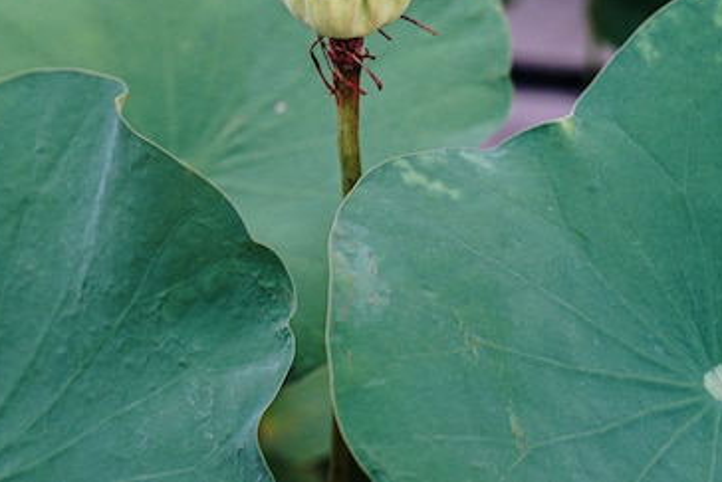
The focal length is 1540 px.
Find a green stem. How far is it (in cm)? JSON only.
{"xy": [348, 114], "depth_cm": 65.9}
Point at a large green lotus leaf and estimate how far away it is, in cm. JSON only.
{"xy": [159, 46], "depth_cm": 90.6}
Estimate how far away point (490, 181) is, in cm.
68.1
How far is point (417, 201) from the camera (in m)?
0.664
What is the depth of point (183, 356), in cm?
66.9
